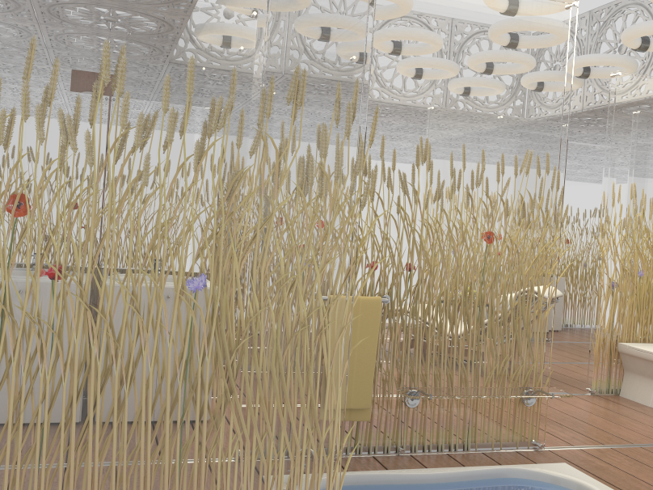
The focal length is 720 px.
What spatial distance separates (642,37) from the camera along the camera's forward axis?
6.36m

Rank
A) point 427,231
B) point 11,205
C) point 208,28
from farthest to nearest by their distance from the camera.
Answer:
point 427,231 → point 208,28 → point 11,205

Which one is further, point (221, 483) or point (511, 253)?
point (511, 253)

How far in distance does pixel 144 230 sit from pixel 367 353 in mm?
1788

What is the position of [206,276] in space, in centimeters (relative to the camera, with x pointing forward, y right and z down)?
(227, -38, 10)

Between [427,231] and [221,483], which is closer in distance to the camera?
[221,483]

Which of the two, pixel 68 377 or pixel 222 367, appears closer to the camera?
pixel 68 377

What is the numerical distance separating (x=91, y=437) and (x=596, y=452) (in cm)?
312

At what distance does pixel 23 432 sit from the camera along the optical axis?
213cm

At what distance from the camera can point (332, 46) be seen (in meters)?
2.35

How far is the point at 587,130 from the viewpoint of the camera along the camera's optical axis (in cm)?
1002

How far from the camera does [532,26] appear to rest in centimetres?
399

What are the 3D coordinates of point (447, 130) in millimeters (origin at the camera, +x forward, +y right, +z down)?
(3867, 656, -620)

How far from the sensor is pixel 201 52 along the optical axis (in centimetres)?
223

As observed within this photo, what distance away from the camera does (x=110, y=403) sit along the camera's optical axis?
2202mm

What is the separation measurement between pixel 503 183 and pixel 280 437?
220 cm

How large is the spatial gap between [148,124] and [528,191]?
8.21 feet

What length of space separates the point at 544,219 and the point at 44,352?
2.88m

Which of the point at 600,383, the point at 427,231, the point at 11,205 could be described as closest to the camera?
the point at 11,205

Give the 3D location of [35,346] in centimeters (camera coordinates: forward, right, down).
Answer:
(213, -86, 30)

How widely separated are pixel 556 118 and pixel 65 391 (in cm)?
306

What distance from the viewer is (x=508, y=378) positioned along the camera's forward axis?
13.3 feet

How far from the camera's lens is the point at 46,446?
2154mm
